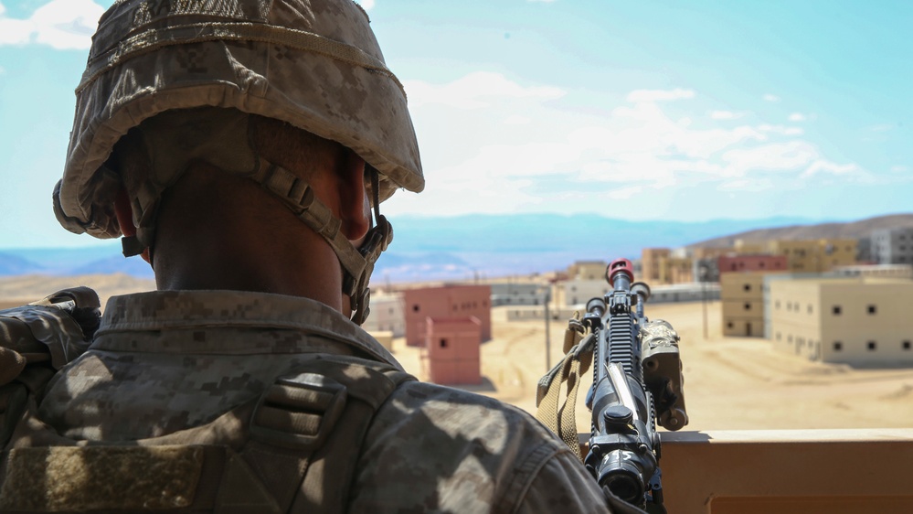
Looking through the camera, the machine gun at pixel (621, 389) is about 943 millimetres away.
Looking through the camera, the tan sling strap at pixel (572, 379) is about 1031 millimetres away.
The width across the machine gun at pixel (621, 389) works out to 140 millimetres.
